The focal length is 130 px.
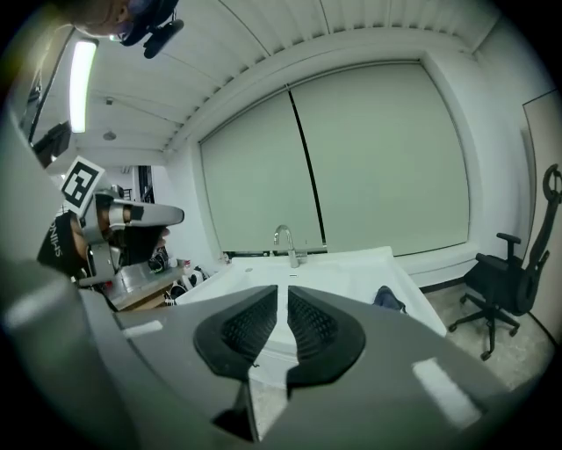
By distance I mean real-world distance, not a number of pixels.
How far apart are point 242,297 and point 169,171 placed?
3228 mm

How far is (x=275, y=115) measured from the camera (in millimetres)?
1291

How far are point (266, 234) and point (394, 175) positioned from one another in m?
1.502

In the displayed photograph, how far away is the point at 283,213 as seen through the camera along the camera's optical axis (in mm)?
1473

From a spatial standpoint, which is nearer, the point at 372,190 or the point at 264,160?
the point at 372,190

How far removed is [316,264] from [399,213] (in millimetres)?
996

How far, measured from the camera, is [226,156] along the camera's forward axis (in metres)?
1.657

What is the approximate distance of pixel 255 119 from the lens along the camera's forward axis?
1398 mm

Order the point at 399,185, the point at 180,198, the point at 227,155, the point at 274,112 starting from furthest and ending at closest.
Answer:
1. the point at 180,198
2. the point at 227,155
3. the point at 274,112
4. the point at 399,185

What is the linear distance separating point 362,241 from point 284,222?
0.847 metres

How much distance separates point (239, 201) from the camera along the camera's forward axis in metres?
1.699

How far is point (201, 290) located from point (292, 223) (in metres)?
1.088

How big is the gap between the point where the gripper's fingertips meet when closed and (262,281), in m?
0.624

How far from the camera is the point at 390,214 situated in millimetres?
1029

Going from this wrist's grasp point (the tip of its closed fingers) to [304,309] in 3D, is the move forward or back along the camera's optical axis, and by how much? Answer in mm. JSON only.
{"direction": "back", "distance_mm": 22}

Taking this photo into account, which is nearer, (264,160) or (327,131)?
(327,131)

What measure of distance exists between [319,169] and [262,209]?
2.579 feet

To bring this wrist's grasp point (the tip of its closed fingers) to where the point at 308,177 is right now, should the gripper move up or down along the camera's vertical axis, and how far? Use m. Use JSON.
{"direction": "up", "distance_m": 0.502}

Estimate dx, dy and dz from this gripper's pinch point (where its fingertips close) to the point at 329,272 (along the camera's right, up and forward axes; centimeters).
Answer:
(22.2, -19.1, 48.5)

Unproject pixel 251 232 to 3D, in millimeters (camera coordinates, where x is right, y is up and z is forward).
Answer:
(-440, -137, 1704)

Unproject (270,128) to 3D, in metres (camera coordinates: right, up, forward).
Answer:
(-0.164, 1.087, 1.344)

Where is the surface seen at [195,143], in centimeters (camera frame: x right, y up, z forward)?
(-150.2, 131.6, 177.0)

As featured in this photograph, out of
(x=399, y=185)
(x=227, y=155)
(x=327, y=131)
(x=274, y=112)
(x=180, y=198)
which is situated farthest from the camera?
(x=180, y=198)

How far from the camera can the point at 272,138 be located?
4.461ft

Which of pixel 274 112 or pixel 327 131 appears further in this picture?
pixel 274 112

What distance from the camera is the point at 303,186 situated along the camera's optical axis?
132.9cm

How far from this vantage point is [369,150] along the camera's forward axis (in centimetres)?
100.4
